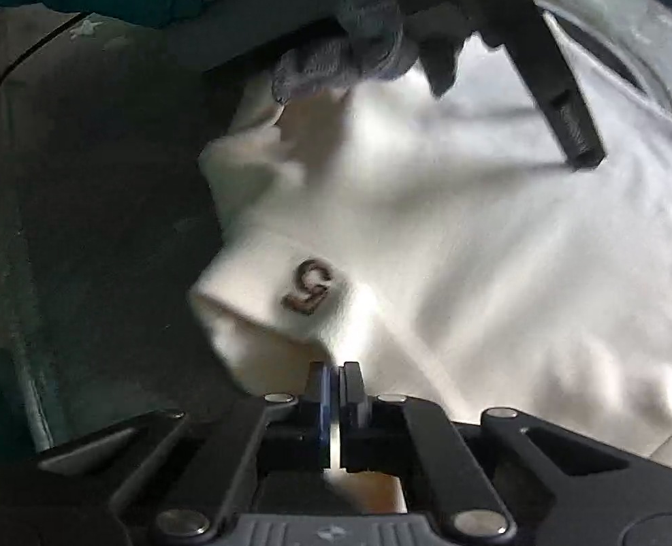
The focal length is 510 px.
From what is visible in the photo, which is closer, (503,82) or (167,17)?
(167,17)

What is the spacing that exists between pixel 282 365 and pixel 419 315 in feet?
0.18

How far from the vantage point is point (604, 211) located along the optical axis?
23.1 centimetres

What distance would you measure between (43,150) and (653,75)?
1.458ft

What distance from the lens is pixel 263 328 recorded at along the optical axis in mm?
175

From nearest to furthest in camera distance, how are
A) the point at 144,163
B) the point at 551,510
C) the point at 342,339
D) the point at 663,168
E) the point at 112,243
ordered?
the point at 551,510 → the point at 342,339 → the point at 112,243 → the point at 144,163 → the point at 663,168

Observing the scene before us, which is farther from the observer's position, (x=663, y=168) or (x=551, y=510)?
(x=663, y=168)

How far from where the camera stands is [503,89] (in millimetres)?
284

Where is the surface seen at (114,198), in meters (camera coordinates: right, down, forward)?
(-0.100, -0.033, 0.212)

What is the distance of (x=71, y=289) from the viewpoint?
0.18 m

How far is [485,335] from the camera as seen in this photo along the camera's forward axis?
0.18 metres

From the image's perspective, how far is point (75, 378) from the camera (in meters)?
0.17

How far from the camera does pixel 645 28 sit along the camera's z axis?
1.302 ft

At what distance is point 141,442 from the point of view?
0.249ft

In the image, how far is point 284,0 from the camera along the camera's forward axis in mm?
172

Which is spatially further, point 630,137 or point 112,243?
point 630,137

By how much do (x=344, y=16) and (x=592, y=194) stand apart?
15.8 cm

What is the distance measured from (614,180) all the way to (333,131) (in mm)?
156

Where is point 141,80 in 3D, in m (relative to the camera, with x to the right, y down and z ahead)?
(-0.113, -0.111, 0.263)

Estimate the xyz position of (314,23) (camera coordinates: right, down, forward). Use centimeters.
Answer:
(-0.8, -9.8, 18.3)

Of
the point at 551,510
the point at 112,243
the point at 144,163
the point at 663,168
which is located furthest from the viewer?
the point at 663,168

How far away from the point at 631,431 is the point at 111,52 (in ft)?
1.14

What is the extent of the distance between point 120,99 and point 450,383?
0.22 metres
